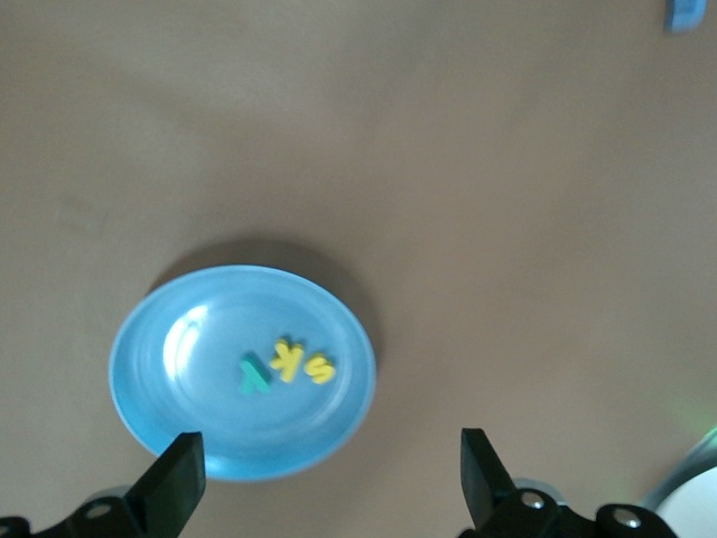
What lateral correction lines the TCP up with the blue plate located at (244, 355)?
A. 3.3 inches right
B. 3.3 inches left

B

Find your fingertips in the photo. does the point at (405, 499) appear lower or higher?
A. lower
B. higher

A

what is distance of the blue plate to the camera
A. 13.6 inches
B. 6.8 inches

A

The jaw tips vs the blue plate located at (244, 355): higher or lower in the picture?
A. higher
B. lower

B

